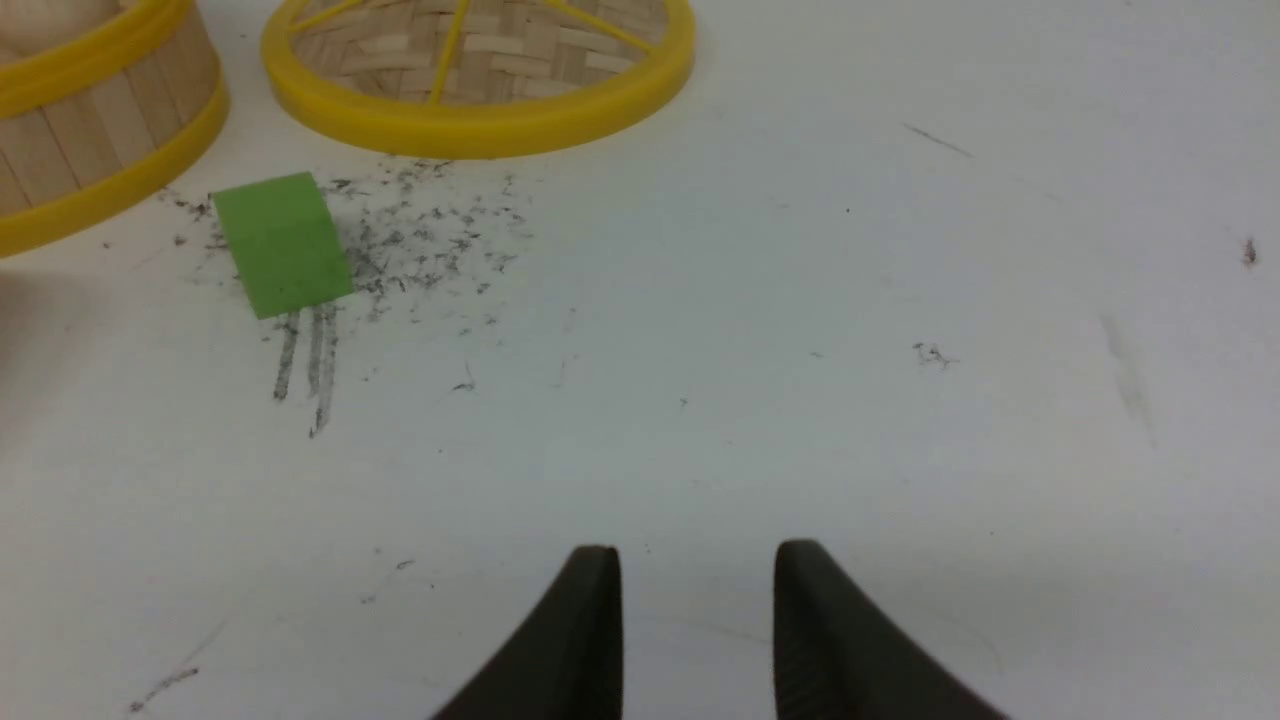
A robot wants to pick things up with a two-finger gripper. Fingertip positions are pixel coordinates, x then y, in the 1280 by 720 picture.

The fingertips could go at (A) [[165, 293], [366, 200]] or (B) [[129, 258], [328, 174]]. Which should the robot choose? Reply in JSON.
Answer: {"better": "A", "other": "misses"}

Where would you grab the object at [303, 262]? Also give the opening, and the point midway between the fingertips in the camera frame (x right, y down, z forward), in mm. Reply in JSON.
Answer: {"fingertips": [[209, 286], [368, 244]], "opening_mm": 57, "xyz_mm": [-136, -41, 335]}

